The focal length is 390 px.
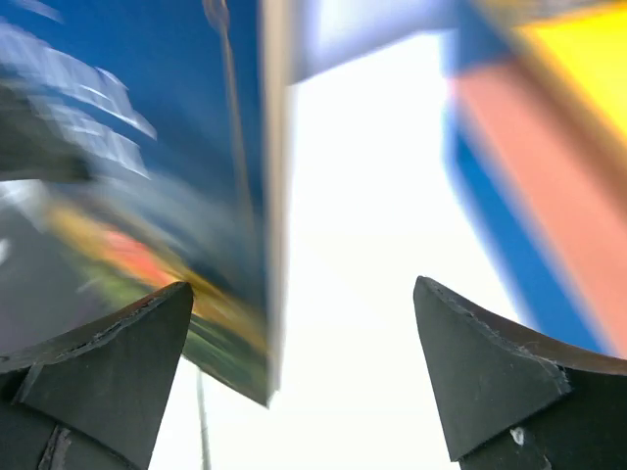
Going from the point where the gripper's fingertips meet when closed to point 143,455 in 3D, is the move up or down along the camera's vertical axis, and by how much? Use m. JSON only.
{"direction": "down", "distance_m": 0.042}

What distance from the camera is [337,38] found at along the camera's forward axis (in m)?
0.661

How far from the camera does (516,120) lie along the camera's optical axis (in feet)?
1.129

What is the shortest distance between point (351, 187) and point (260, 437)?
1.071ft

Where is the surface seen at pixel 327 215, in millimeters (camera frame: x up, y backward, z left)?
(30, -523, -16)

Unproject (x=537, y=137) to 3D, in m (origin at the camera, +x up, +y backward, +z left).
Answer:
(0.087, -0.331, -0.192)

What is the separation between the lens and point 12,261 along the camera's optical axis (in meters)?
0.638

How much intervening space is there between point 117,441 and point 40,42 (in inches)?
4.16

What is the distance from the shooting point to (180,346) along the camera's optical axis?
13.7 cm

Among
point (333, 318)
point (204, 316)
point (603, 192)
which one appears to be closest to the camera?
point (204, 316)

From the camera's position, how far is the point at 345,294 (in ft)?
1.518

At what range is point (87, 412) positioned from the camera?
0.082 m

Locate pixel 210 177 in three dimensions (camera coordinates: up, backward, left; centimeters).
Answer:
(1.6, -10.5, 2.9)

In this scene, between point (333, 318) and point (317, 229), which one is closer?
point (333, 318)

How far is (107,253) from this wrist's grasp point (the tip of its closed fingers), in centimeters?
9.4

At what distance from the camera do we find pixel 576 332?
0.368 m

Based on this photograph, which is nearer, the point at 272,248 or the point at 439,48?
the point at 272,248

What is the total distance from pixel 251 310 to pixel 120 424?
5.8cm

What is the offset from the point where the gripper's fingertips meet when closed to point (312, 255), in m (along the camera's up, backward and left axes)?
(-0.003, -0.351, -0.001)

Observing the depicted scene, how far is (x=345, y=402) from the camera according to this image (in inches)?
15.96

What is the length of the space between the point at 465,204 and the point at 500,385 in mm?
420

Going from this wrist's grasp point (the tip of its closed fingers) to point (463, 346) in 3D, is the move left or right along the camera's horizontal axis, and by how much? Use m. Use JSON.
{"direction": "right", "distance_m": 0.043}

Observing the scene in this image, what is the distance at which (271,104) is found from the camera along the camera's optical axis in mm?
83

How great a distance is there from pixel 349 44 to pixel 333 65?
0.051m

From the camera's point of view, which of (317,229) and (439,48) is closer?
(317,229)

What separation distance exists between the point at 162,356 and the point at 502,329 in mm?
97

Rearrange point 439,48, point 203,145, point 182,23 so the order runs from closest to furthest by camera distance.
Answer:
1. point 182,23
2. point 203,145
3. point 439,48
